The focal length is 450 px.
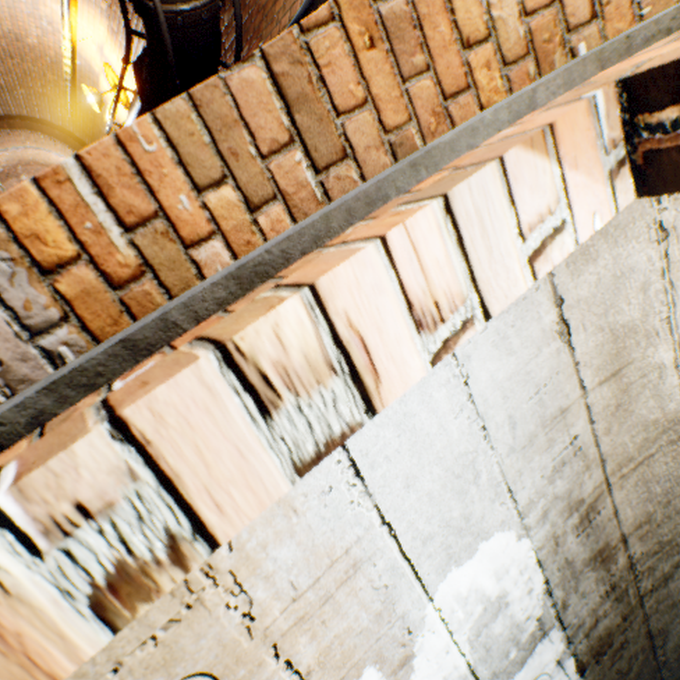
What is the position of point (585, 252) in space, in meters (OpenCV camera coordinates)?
(0.60, -0.21, 1.14)

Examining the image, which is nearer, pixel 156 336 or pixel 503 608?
pixel 156 336

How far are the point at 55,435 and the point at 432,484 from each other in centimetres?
83

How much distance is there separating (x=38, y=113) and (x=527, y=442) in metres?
15.1

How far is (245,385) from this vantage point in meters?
0.44

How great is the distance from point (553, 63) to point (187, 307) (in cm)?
105

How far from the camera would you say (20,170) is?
17.1m

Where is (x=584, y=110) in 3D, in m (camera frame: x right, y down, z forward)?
(0.34, -0.32, 0.65)

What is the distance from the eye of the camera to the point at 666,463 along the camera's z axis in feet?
4.83

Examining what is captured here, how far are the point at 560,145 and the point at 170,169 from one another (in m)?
0.61

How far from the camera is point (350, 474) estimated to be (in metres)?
0.91

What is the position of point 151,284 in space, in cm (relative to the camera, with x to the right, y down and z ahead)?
(-33, -10, 77)

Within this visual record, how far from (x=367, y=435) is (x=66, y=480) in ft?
2.06

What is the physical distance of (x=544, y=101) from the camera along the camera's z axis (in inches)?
37.7

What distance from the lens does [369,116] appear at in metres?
0.96

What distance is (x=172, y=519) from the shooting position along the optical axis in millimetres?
417

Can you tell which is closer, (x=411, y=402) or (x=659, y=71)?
(x=659, y=71)

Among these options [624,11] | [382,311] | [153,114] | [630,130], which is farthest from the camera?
[624,11]

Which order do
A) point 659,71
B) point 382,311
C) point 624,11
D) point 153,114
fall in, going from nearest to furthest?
point 382,311 < point 659,71 < point 153,114 < point 624,11

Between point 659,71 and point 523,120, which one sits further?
point 523,120

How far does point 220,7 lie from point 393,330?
9.86 feet

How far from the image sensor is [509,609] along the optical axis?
1254 mm

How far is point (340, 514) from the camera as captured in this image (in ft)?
2.97
